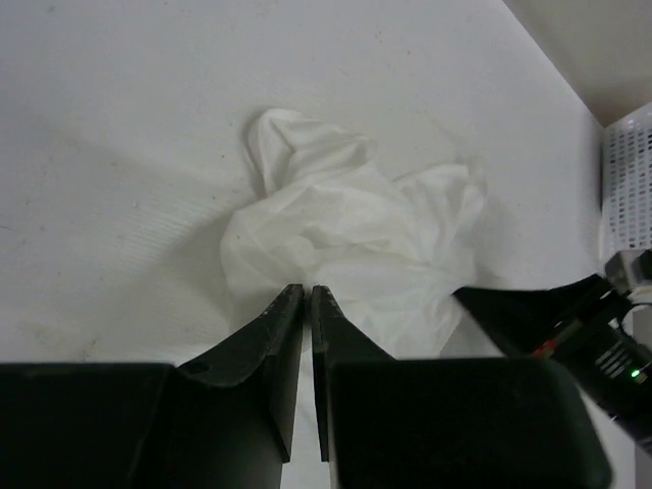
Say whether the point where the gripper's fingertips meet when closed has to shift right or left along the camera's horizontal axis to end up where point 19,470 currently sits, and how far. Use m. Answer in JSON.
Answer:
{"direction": "left", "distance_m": 0.017}

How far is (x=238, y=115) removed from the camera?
0.901ft

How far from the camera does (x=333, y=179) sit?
0.295 metres

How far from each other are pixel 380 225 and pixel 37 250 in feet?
0.750

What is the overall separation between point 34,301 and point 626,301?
1.313ft

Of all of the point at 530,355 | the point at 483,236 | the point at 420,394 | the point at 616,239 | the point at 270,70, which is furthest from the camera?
the point at 616,239

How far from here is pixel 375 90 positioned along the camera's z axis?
35.9 cm

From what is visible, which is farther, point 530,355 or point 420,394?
point 530,355

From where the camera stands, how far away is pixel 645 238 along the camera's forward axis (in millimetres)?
574

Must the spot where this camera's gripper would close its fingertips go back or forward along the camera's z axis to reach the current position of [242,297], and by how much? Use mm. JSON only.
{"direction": "forward", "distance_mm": 107}

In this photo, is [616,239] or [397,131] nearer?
[397,131]

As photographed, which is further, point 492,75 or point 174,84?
point 492,75

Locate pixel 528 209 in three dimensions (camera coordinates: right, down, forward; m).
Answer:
(0.269, -0.052, 0.506)

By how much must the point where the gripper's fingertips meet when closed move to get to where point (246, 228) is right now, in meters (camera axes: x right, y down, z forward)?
(-0.042, -0.031, 0.108)

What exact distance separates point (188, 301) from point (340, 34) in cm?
25.8

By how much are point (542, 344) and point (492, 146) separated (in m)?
0.253

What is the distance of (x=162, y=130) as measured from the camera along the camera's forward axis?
0.243 meters

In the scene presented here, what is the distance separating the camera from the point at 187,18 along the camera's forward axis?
260 millimetres

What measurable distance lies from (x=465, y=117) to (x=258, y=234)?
305 millimetres

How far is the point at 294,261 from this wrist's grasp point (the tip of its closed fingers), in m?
0.118

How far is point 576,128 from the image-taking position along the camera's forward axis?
0.630 meters

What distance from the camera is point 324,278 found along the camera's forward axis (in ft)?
0.907

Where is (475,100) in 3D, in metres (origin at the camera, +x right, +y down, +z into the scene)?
(0.182, -0.174, 0.459)

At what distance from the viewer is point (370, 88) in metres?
0.355

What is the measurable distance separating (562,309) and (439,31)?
1.030ft

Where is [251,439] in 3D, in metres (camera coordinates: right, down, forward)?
(-0.011, 0.031, 0.065)

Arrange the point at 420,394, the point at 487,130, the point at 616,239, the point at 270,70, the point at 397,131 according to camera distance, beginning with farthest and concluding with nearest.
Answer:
the point at 616,239 > the point at 487,130 > the point at 397,131 > the point at 270,70 > the point at 420,394
